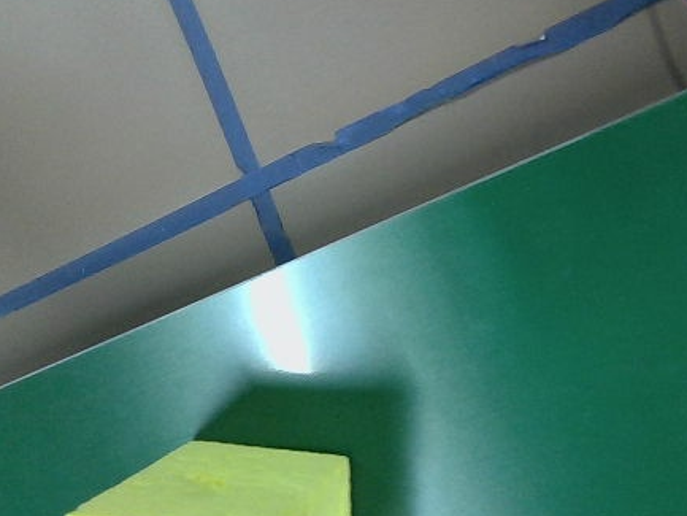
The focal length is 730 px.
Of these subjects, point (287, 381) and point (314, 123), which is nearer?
point (287, 381)

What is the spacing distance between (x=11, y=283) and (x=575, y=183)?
0.932 ft

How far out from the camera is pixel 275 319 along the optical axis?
0.240m

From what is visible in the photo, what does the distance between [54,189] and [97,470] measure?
5.66 inches

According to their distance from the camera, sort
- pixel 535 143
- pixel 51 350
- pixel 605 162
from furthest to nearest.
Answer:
1. pixel 51 350
2. pixel 535 143
3. pixel 605 162

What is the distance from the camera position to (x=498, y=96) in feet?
0.904

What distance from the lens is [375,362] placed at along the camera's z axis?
229mm

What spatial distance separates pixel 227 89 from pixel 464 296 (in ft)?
0.504

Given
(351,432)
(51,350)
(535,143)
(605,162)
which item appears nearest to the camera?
(605,162)

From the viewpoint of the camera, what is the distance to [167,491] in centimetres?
22.0

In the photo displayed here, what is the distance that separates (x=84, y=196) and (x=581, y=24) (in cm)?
22.9

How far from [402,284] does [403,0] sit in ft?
0.406

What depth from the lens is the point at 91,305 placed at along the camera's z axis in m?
0.354

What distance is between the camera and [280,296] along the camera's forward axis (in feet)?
0.782

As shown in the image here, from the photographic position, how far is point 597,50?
10.30 inches

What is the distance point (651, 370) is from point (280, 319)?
0.374 ft

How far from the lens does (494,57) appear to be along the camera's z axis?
10.82 inches

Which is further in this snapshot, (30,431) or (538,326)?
(30,431)

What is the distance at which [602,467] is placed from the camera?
0.208 m

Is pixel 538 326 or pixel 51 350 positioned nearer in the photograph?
pixel 538 326

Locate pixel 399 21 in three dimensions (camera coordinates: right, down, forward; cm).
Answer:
(2.2, -9.2, 28.6)

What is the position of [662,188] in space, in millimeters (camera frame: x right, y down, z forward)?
(86, -19, 194)

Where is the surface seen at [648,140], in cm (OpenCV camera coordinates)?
(8.2, -3.2, 19.4)
